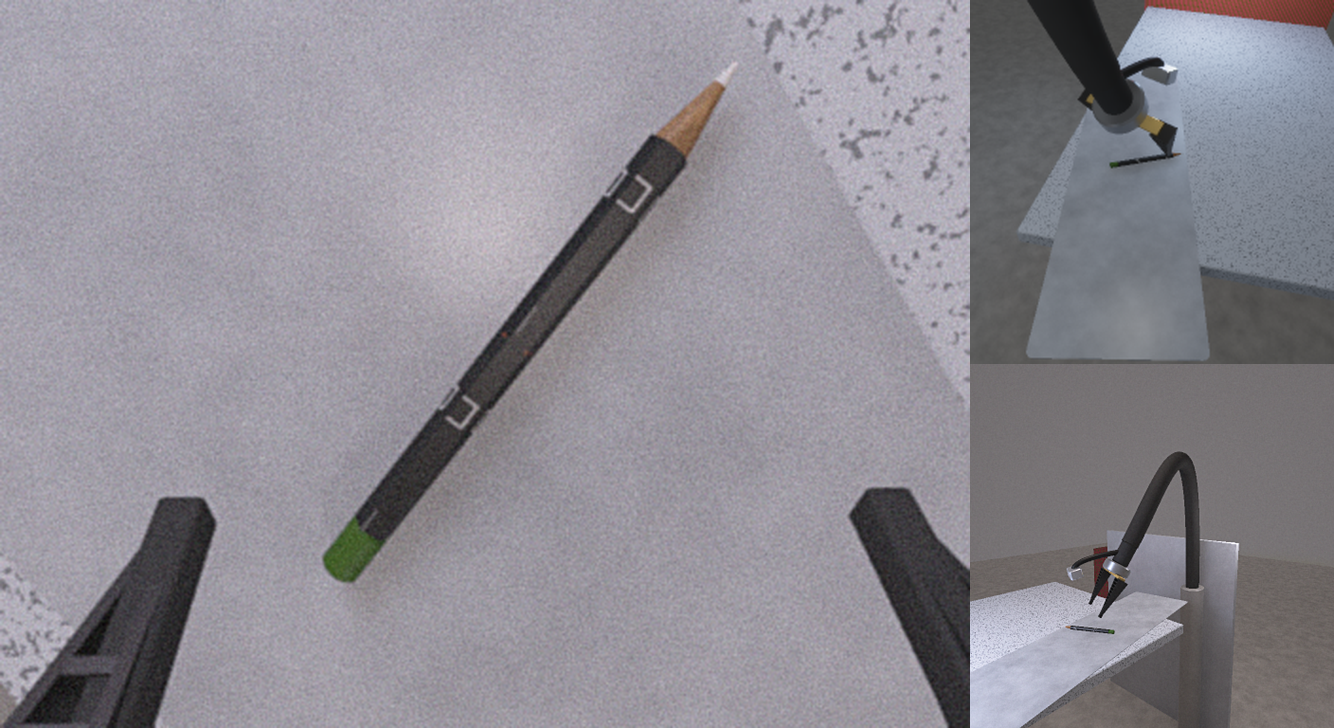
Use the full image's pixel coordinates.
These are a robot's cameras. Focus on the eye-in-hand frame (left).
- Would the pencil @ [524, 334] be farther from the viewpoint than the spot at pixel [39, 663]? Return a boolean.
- False
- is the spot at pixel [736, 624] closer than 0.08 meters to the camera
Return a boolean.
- False
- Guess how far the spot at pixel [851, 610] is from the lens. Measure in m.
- 0.172 meters
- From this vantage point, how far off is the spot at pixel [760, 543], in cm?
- 16.8 centimeters
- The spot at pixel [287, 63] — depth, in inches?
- 5.6 inches
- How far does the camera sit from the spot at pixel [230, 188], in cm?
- 14.8 centimeters
